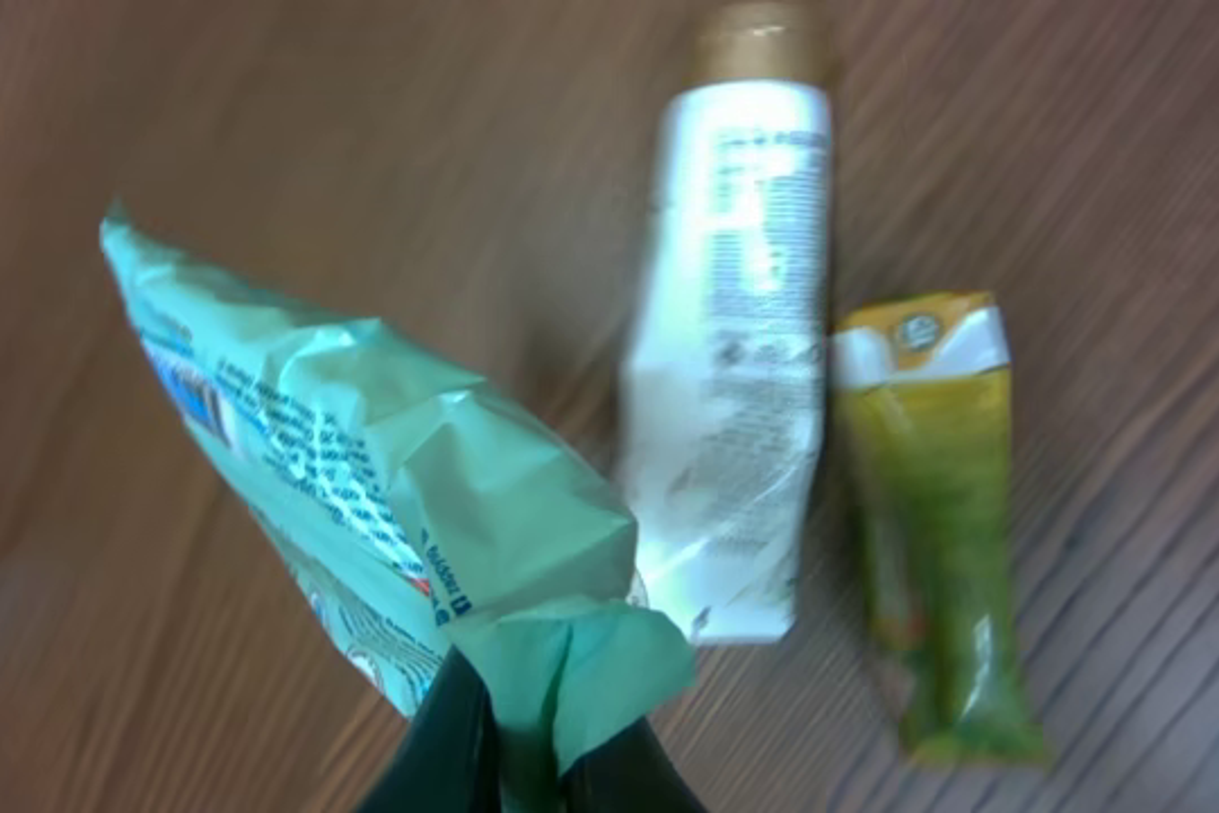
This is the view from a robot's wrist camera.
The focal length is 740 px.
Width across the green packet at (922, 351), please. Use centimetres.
4.2 centimetres

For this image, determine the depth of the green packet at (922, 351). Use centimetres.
20.4 centimetres

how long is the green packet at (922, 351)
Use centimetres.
12.9 centimetres

